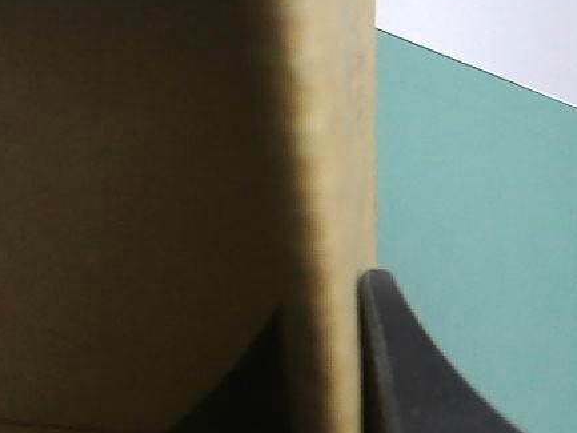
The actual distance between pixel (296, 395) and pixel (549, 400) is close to 19.9 in.
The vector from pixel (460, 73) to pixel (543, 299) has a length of 8.9 in.
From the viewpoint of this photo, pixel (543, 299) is 22.1 in away.
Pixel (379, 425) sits 3.1 in from the camera.
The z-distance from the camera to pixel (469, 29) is 29.1 in.
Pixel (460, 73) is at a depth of 24.9 in.
